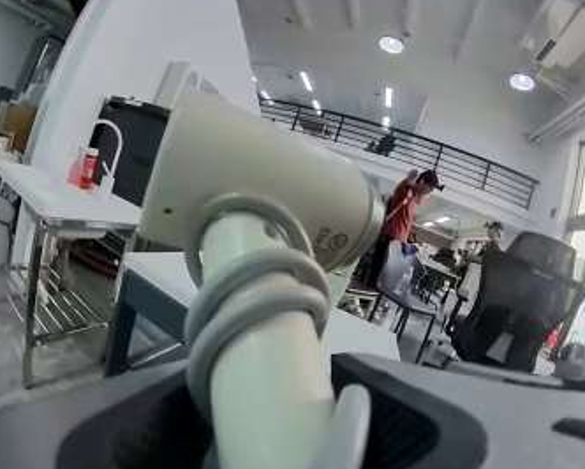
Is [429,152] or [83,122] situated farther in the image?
[429,152]

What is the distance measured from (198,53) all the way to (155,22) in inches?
29.63

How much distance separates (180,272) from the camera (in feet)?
2.178

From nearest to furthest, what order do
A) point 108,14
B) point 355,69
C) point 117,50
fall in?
point 108,14
point 117,50
point 355,69

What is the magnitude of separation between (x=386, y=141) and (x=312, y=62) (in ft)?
10.407

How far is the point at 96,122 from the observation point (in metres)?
1.254

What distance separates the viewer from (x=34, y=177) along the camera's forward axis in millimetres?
904

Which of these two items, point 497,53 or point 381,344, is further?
point 497,53

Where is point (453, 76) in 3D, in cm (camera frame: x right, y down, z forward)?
(442.8, -422.9, 600.5)

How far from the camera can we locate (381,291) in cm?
200.9

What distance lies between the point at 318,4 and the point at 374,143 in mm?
3929

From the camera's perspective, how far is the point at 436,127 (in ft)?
21.121

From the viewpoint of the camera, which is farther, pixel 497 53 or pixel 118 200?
pixel 497 53

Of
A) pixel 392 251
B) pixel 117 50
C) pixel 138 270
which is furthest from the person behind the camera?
pixel 392 251

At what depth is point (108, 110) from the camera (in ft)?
4.160

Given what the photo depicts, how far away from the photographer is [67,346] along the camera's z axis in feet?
3.366

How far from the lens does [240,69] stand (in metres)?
3.592

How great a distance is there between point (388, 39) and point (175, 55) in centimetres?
445.3

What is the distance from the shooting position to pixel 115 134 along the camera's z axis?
1.285 metres

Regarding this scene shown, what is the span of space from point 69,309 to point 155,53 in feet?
8.053

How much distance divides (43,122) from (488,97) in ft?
29.405

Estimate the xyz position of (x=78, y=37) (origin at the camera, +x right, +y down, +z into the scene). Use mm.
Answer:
(-1208, -1132, 1024)

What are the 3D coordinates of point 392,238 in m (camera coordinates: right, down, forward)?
(0.941, 0.043, 2.442)
